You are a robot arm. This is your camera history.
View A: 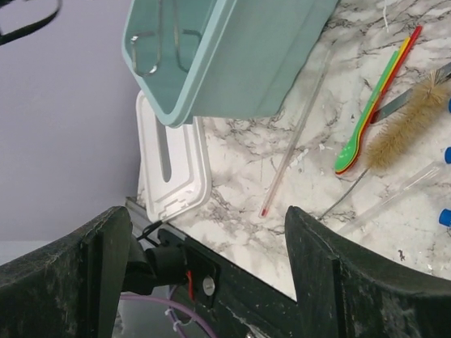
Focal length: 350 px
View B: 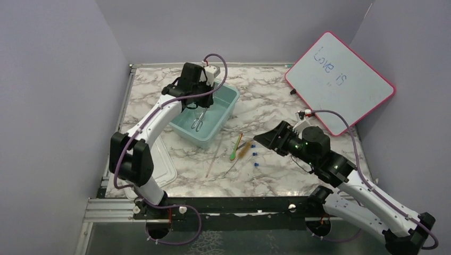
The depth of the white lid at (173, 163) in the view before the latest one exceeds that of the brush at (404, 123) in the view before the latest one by 324mm.
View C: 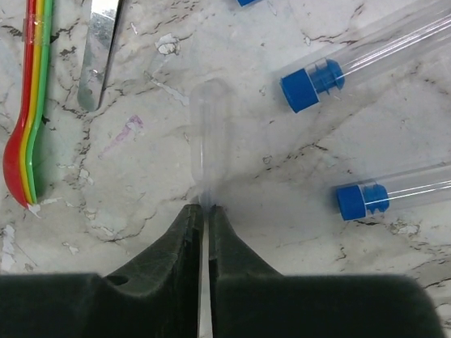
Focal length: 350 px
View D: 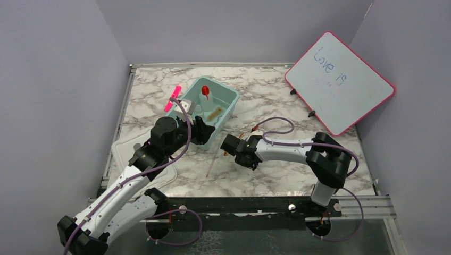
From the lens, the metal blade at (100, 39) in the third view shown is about 124mm away.
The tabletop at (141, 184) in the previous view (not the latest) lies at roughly 150mm from the camera.
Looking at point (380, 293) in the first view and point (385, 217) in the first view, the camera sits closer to point (380, 293) in the first view.
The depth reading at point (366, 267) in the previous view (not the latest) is 154mm.
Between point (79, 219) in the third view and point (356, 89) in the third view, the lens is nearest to point (356, 89) in the third view.
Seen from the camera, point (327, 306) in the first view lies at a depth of 91mm.
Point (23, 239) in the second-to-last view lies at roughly 171mm from the camera.
